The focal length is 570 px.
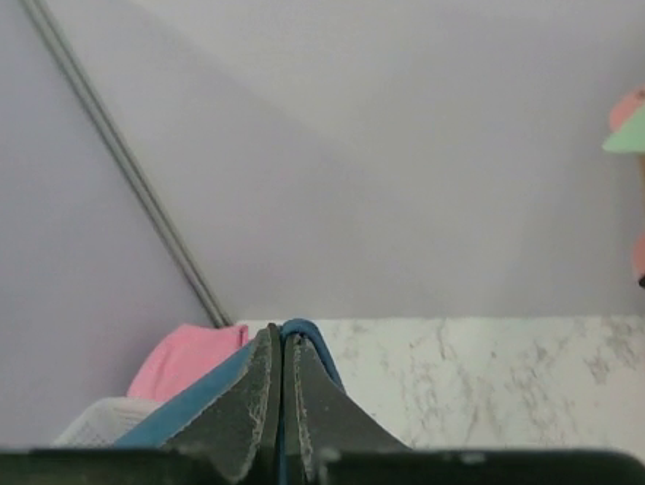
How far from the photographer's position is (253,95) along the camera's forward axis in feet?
2.938

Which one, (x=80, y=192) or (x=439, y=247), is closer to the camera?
(x=439, y=247)

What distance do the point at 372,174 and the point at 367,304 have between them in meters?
0.279

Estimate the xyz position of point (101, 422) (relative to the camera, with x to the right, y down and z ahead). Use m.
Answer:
(-0.395, 0.322, 0.986)

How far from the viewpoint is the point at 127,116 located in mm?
1037

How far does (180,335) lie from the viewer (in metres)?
1.090

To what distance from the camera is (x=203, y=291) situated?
122.9 cm

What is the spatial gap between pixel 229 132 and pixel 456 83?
15.21 inches

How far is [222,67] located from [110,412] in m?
0.621

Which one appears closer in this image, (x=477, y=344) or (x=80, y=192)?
(x=477, y=344)

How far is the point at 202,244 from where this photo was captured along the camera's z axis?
1.162 m

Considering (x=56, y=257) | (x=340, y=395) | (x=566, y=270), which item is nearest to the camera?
(x=340, y=395)

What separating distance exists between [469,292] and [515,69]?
37.4 centimetres

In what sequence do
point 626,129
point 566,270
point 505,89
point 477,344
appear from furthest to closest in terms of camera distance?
1. point 477,344
2. point 566,270
3. point 505,89
4. point 626,129

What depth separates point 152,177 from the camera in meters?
1.103

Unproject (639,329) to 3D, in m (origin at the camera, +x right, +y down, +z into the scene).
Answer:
(0.442, 0.122, 0.810)

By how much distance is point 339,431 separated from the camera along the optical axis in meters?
0.082

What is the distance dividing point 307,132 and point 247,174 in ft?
0.518

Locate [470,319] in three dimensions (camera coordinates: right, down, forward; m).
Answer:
(0.247, 0.129, 0.965)

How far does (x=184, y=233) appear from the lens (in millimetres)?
1164

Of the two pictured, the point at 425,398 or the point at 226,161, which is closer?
the point at 425,398

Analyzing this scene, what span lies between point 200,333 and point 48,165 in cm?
40.6

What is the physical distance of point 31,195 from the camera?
37.20 inches
